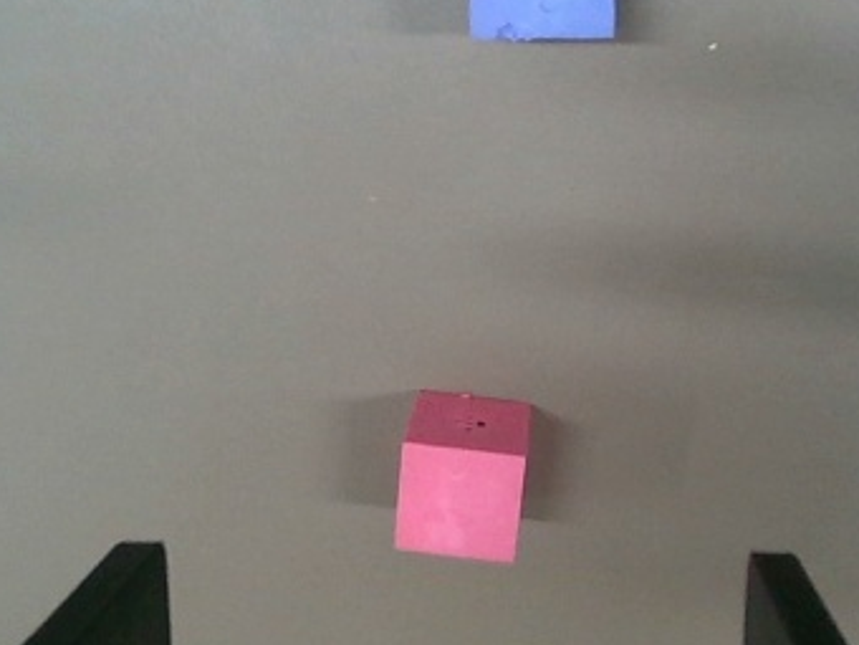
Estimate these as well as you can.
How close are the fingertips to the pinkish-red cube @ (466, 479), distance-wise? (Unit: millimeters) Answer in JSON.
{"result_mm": 312}
